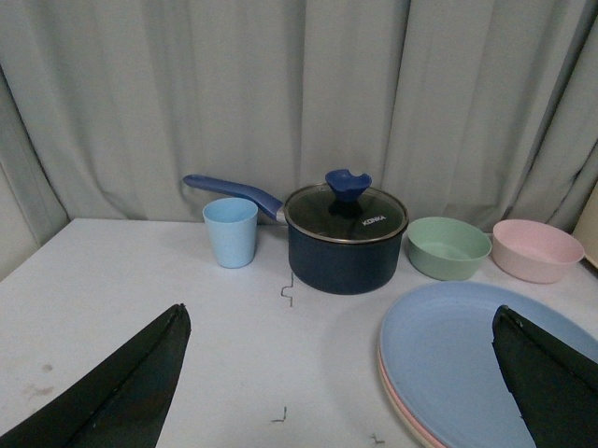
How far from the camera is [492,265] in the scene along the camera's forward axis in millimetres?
566

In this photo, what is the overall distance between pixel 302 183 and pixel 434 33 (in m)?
0.27

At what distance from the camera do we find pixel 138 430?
0.08 meters

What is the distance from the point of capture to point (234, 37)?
0.47 m

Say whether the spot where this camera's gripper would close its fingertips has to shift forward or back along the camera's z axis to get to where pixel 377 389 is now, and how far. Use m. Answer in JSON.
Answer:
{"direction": "forward", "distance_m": 0.271}

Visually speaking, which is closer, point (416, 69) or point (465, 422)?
point (465, 422)

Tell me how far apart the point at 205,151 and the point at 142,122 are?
95 millimetres

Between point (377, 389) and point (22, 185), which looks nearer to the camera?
point (377, 389)

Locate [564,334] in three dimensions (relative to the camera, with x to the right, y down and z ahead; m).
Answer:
(0.296, 0.117, 0.411)

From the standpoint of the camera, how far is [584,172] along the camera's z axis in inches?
22.10

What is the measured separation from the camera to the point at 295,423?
343 millimetres

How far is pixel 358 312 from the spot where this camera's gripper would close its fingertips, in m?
0.39

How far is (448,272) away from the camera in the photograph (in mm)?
518

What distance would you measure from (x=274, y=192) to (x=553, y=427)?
537 mm

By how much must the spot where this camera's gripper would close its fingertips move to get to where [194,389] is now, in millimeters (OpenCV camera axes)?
(-113, 140, 271)

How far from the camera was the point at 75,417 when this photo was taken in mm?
62

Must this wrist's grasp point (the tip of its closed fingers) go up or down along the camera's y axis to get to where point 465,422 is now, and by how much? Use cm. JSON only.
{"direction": "down", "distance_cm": 15.5}

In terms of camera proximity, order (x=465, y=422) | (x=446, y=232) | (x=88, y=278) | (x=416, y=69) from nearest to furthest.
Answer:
(x=465, y=422), (x=416, y=69), (x=88, y=278), (x=446, y=232)

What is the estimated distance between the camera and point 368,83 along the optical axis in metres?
0.50

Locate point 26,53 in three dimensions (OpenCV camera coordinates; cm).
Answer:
(-35.5, -23.0, 48.2)

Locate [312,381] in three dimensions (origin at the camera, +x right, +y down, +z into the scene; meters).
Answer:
(0.014, 0.156, 0.382)

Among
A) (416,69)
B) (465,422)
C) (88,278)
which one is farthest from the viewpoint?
(88,278)

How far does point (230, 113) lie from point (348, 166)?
0.19m

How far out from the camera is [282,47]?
47.8 cm

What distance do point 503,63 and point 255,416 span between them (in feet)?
1.72

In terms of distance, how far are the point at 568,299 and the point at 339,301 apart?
1.028 feet

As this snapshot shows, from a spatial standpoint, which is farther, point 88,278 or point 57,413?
point 88,278
